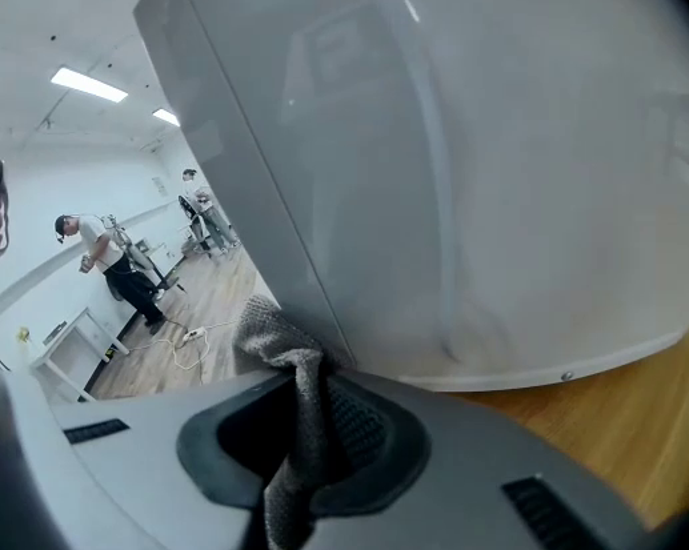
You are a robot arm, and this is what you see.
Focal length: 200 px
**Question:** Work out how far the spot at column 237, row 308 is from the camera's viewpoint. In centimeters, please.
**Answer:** about 170.3cm

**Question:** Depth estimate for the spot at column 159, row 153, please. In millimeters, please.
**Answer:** about 3338mm

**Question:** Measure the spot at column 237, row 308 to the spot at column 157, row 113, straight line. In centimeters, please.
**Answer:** about 369.0cm

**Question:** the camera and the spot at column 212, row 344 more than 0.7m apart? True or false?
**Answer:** true

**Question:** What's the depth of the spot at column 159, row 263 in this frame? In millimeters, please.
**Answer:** about 3037mm

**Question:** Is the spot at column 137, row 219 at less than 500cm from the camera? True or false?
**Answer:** true

